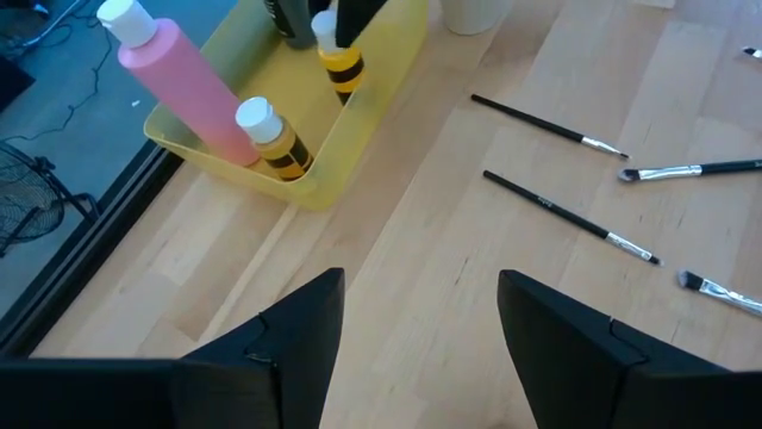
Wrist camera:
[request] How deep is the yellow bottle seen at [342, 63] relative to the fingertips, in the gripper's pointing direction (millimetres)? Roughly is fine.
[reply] 250mm.
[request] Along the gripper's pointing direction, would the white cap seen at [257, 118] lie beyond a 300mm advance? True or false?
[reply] False.
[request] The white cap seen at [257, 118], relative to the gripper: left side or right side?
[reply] Left.
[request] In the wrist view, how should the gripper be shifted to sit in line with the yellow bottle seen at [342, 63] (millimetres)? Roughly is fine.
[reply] Left: 46mm, up: 67mm.
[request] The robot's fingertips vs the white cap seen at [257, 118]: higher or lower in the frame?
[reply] Lower.
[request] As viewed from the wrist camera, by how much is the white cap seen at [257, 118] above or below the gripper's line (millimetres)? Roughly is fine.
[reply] Up: 29mm.
